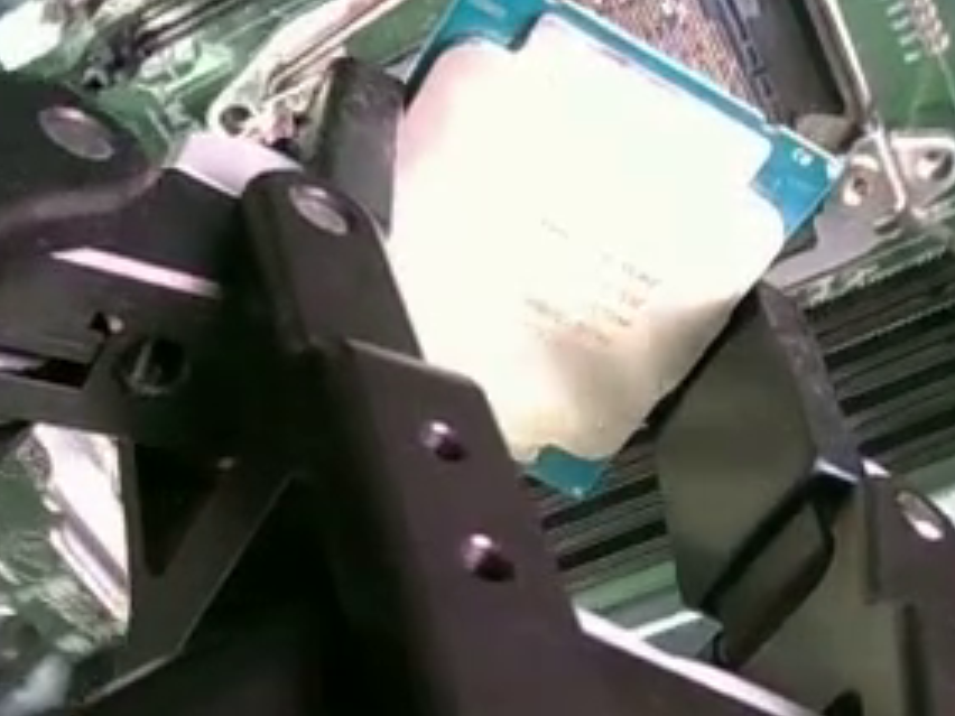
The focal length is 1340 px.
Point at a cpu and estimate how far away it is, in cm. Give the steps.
Position in the image: (580, 236)
Endpoints: (399, 147), (715, 332)
Size in the image = sqrt((715 - 399)^2 + (332 - 147)^2) = 366 px
True size: about 4.2 cm
Distance = focal length * true size / size in the image = 1340 * 4.2 / 366 = 15.4 cm
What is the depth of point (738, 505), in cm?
13.9
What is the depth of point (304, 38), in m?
0.200
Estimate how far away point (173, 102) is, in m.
0.208
